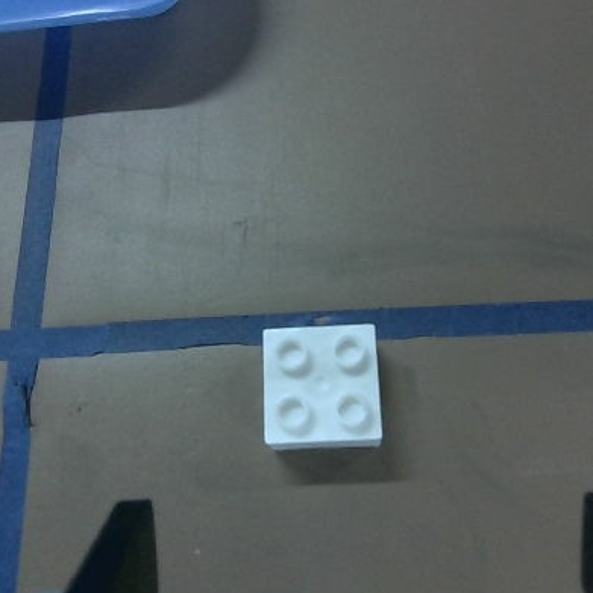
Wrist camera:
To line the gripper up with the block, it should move 0.4in to the left and 0.8in up.
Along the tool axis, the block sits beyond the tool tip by 1.5in.
